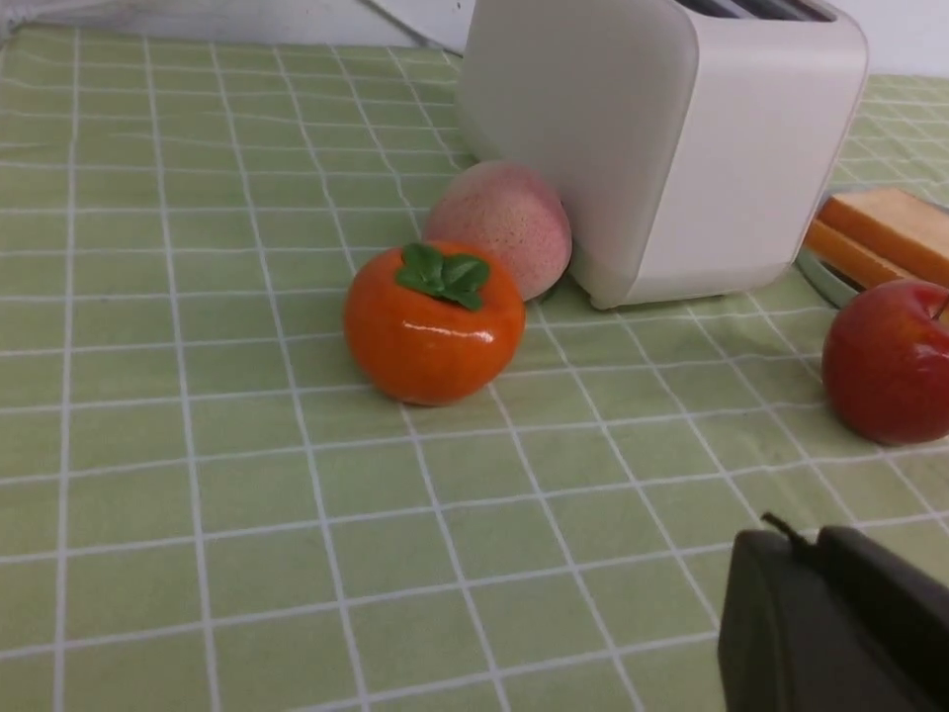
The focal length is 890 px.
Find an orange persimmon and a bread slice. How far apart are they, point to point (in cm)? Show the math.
Orange persimmon: at (433, 305), depth ≈ 37.0 cm
Bread slice: at (911, 233), depth ≈ 51.7 cm
Difference in the image plane ≈ 27.7 cm
Depth difference = 51.7 - 37.0 = 14.7 cm
Total distance = √(difference in the image plane² + depth difference²) = √(27.7² + 14.7²) = 31.4 cm
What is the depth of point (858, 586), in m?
0.099
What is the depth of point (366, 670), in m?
0.292
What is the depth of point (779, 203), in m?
0.455
